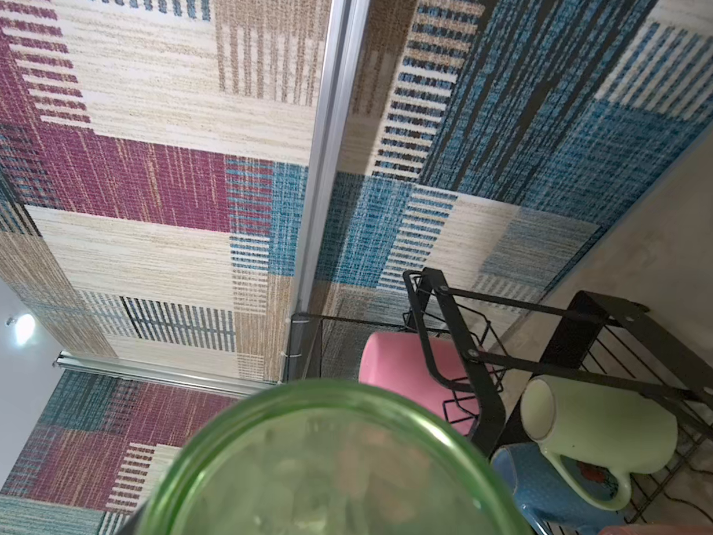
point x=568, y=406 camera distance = 36.8 cm
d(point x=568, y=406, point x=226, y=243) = 49.1 cm
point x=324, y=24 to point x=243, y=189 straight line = 22.1 cm
